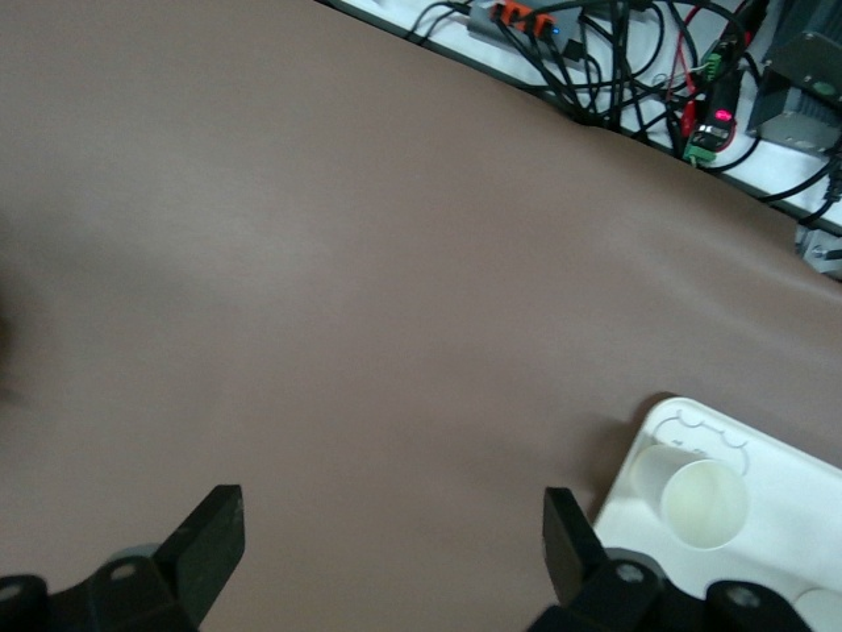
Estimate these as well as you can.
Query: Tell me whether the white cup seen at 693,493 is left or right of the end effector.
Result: Right.
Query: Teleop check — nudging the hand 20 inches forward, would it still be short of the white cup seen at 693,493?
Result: No.
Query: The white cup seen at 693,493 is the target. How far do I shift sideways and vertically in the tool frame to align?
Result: 9.2 inches right, then 4.0 inches down.
